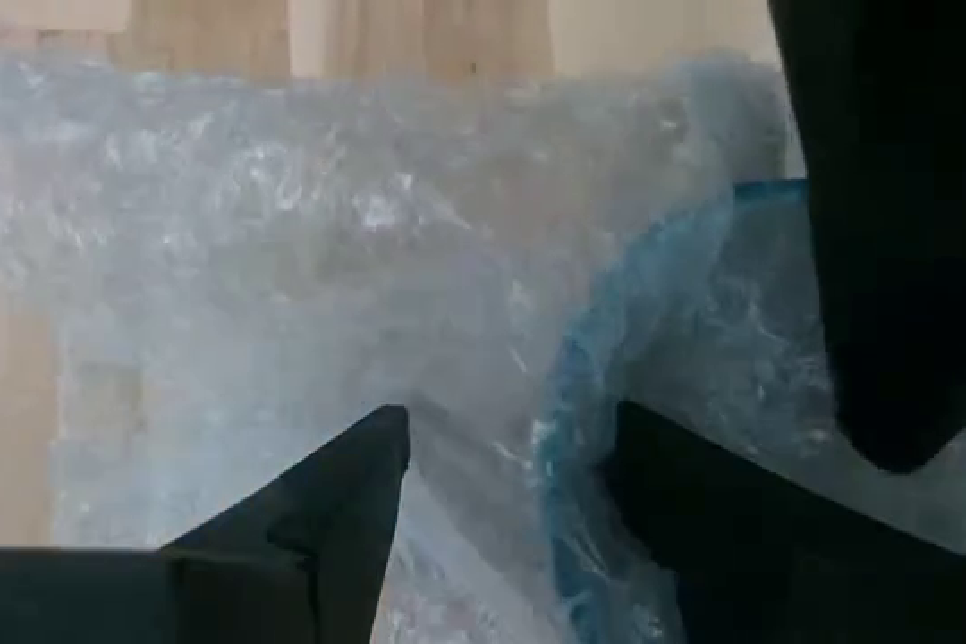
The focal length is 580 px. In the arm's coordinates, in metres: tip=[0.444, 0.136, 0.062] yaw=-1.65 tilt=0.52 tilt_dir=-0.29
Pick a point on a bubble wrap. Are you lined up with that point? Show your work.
Bubble wrap: at (306, 251)
Going straight down, the gripper lands at: (469, 419)
Offset right in the image ≈ -0.042 m
Offset up in the image ≈ 0.041 m
Image right, in the arm's axes = (cos(yaw), sin(yaw)) = (cos(-1.65), sin(-1.65)) = (-0.079, -0.997)
Image up, in the arm's axes = (-sin(yaw), cos(yaw)) = (0.997, -0.079)
Move = offset right × image right + offset up × image up = -0.042 × (-0.079, -0.997) + 0.041 × (0.997, -0.079) = (0.044, 0.039) m
New position = tip + move = (0.444, 0.136) + (0.044, 0.039) = (0.488, 0.175) m
Length of the move = √(0.044² + 0.039²) = 0.059 m
Lined up (within 0.02 m)? 0.059 ≥ 0.02, so no
